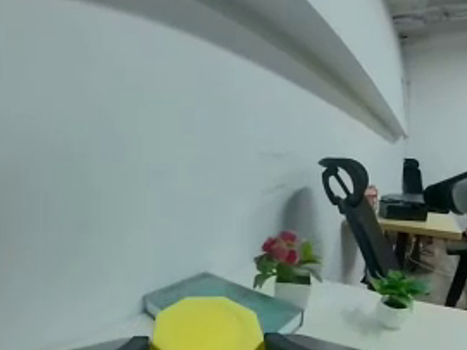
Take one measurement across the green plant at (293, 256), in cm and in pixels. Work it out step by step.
Real size: about 11.3 cm
Opposite edges: (255, 260), (317, 255)
Size in pixels = sqrt((317 - 255)^2 + (260 - 255)^2) = 62 px
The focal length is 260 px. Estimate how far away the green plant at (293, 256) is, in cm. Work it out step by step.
Depth = focal length * real size / size in pixels = 260 * 11.3 / 62 = 47.4 cm
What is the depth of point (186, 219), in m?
0.55
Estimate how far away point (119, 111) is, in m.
0.42
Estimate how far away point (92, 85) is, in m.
0.38
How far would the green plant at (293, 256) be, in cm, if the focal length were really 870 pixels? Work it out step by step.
Depth = focal length * real size / size in pixels = 870 * 11.3 / 62 = 158.6 cm
